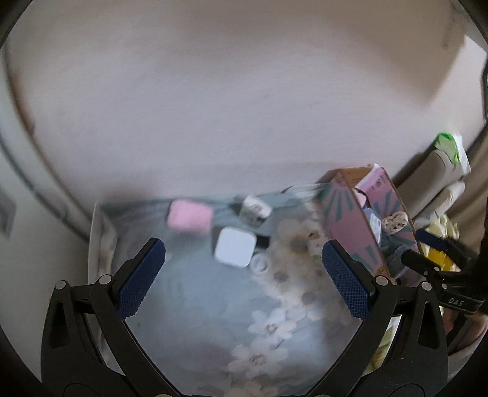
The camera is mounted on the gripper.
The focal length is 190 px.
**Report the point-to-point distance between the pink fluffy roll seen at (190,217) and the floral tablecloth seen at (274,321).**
Approx. 24.9 cm.

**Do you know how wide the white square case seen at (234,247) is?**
Approx. 6.6 cm.

